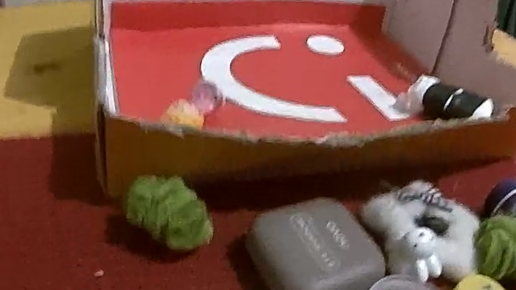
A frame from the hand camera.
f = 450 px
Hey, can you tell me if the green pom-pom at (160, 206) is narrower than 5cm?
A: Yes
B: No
A
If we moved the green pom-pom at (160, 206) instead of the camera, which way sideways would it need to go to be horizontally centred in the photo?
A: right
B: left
A
